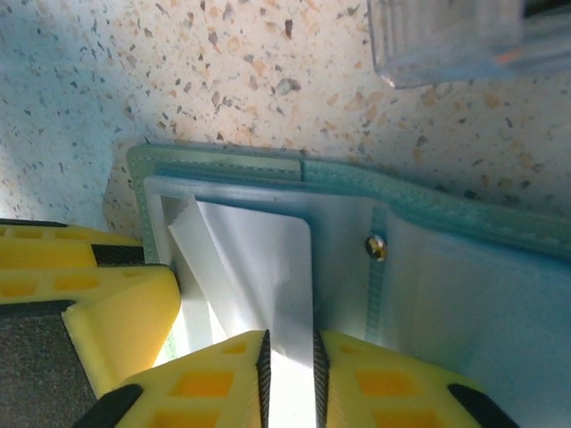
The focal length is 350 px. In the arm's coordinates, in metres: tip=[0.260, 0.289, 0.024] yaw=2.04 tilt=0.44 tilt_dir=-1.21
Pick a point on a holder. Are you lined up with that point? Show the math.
Holder: at (358, 178)
Going straight down, the gripper lands at: (299, 335)
Offset right in the image ≈ 0.011 m
Offset up in the image ≈ 0.045 m
Image right, in the arm's axes = (cos(yaw), sin(yaw)) = (cos(2.04), sin(2.04)) = (-0.452, 0.892)
Image up, in the arm's axes = (-sin(yaw), cos(yaw)) = (-0.892, -0.452)
Move = offset right × image right + offset up × image up = 0.011 × (-0.452, 0.892) + 0.045 × (-0.892, -0.452) = (-0.045, -0.011) m
Goal = tip + move = (0.260, 0.289) + (-0.045, -0.011) = (0.215, 0.278) m
Length of the move = √((-0.045)² + (-0.011)²) = 0.046 m
Lined up (within 0.02 m)? 0.046 ≥ 0.02, so no
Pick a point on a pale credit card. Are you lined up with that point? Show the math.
Pale credit card: at (267, 267)
Going straight down, the gripper lands at: (299, 335)
Offset right in the image ≈ -0.009 m
Offset up in the image ≈ 0.019 m
Image right, in the arm's axes = (cos(yaw), sin(yaw)) = (cos(2.04), sin(2.04)) = (-0.452, 0.892)
Image up, in the arm's axes = (-sin(yaw), cos(yaw)) = (-0.892, -0.452)
Move = offset right × image right + offset up × image up = -0.009 × (-0.452, 0.892) + 0.019 × (-0.892, -0.452) = (-0.013, -0.017) m
Goal = tip + move = (0.260, 0.289) + (-0.013, -0.017) = (0.247, 0.272) m
Length of the move = √((-0.013)² + (-0.017)²) = 0.021 m
Lined up (within 0.02 m)? 0.021 ≥ 0.02, so no
